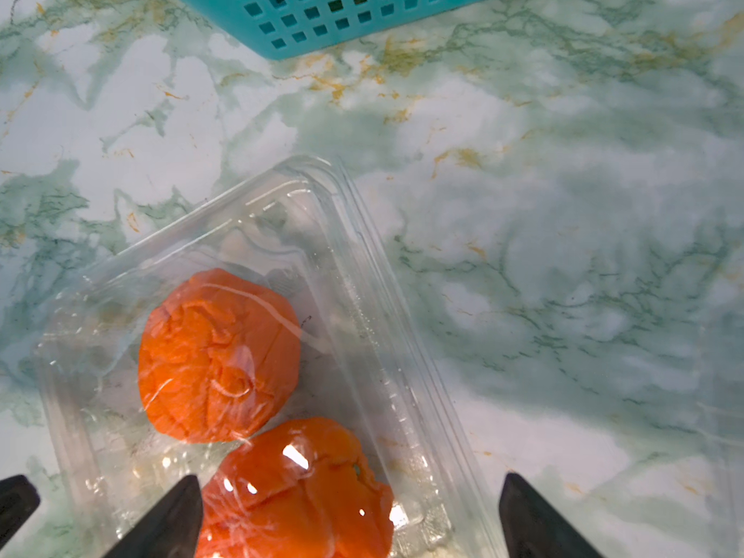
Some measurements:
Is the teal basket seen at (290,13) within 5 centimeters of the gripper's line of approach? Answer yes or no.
no

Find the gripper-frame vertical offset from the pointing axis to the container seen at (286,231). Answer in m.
The TCP, moving up or down in the end effector's frame to center on the container seen at (286,231), needs to go 0.027 meters up.

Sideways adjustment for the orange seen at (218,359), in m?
0.049 meters to the left, more or less.

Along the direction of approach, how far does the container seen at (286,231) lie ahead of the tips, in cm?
The container seen at (286,231): 12.2 centimeters.

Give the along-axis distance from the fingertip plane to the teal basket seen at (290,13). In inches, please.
About 5.0 inches.

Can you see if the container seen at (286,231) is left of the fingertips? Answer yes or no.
yes

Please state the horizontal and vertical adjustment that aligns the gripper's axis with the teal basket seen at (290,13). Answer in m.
You'd move 0.023 meters to the left and 0.117 meters up.

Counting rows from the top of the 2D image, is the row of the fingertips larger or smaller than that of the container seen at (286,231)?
The row number is larger for the fingertips.

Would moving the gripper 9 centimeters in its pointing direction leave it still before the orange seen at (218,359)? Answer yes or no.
no

